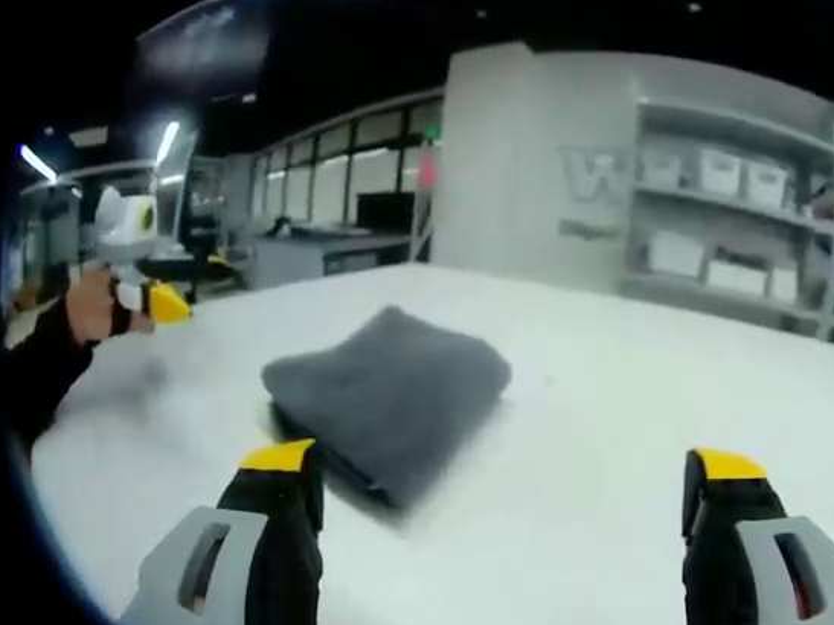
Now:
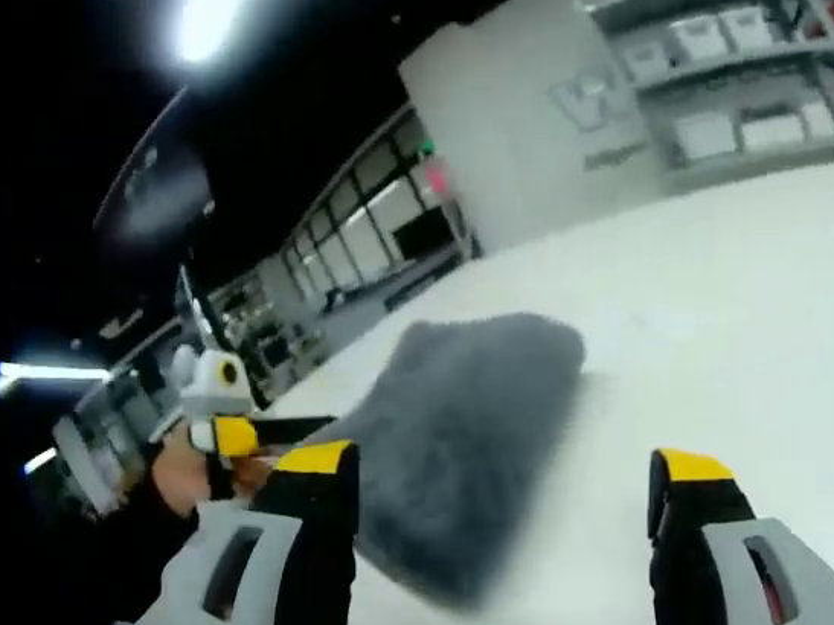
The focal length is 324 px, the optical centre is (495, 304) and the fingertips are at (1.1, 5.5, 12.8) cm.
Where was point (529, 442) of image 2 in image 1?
[453, 432]
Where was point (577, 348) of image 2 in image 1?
[505, 379]
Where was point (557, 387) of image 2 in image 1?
[482, 401]
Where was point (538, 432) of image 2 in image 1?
[461, 427]
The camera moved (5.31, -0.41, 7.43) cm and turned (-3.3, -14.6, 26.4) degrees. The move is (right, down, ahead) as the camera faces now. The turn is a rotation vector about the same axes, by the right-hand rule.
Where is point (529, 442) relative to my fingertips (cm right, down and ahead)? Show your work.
Match in image 1: (453, 432)
Lens distortion: small
Corrected for the turn = (453, 432) rotated by (3.3, 14.6, -26.4) degrees = (591, 400)
Shift in x = 591 - 529 = 62 px
Pixels from centre = 591 - 495 = 96 px
Depth = (focal length · move right - pixels from centre · move ahead) / shift = (324 · 5.31 - 96 · 7.43) / 62 = (1720.44 - 713.28) / 62 = 1007.16 / 62 = 16.2 cm
Right of the camera ≈ 1.9 cm
Down from the camera ≈ 7.5 cm
Offset = (right, down, depth) - fingertips = (1.9, 7.5, 16.2) - (1.1, 5.5, 12.8) = (0.8, 2.0, 3.4) cm
Between the fingers? no
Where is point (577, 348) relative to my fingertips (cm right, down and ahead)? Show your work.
Match in image 1: (505, 379)
Lens distortion: small
Corrected for the turn = (505, 379) rotated by (3.3, 14.6, -26.4) degrees = (617, 332)
Shift in x = 617 - 577 = 40 px
Pixels from centre = 617 - 495 = 122 px
Depth = (focal length · move right - pixels from centre · move ahead) / shift = (324 · 5.31 - 122 · 7.43) / 40 = (1720.44 - 906.46) / 40 = 813.98 / 40 = 20.3 cm
Right of the camera ≈ 5.3 cm
Down from the camera ≈ 2.9 cm
Offset = (right, down, depth) - fingertips = (5.3, 2.9, 20.3) - (1.1, 5.5, 12.8) = (4.2, -2.6, 7.5) cm
Between the fingers? no
